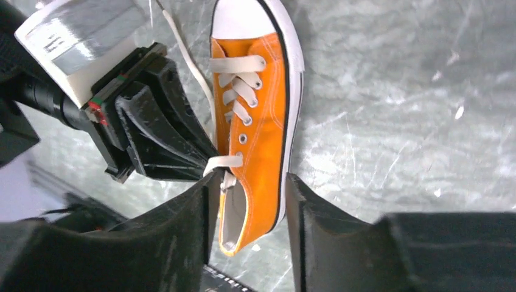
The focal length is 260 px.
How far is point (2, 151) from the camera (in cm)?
20.4
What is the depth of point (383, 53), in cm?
21.0
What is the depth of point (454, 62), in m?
0.19
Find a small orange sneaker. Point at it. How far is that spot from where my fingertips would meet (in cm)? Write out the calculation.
Where the fingertips would meet: at (252, 178), depth ≈ 14.9 cm
Small orange sneaker: at (257, 54), depth ≈ 21.7 cm
Forward = object depth - fingertip depth = 21.7 - 14.9 = 6.8 cm
Right of the fingertips ≈ 0.1 cm
Down from the fingertips ≈ -9.3 cm
Straight-line distance = sqrt(forward^2 + right^2 + down^2) = sqrt(6.8^2 + 0.1^2 + (-9.3)^2) = 11.5 cm
